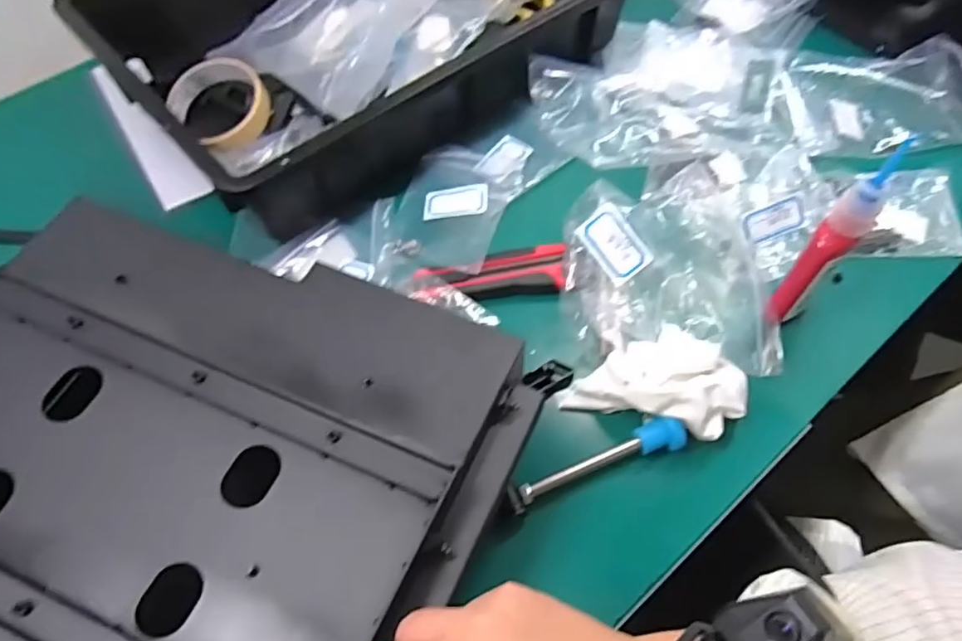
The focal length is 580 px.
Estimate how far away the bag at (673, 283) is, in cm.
43.9
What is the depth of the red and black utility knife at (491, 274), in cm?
46.2
